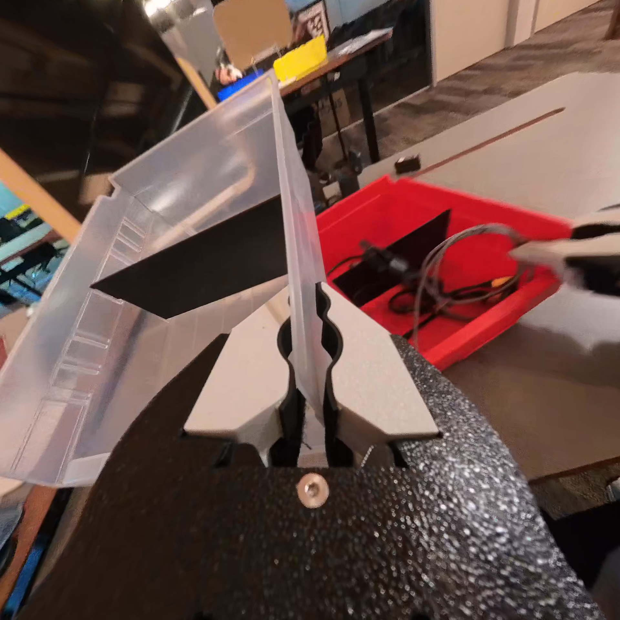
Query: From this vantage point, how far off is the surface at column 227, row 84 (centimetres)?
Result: Roughly 186.5 centimetres.
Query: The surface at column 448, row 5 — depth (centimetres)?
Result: I'd say 290.4 centimetres.
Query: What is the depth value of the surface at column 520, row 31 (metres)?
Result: The surface at column 520, row 31 sits about 3.108 metres away.
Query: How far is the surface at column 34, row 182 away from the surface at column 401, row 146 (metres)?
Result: approx 2.837 metres
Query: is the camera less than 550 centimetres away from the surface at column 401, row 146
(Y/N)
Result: Y.
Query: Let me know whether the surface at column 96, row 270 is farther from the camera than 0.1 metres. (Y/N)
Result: Y.
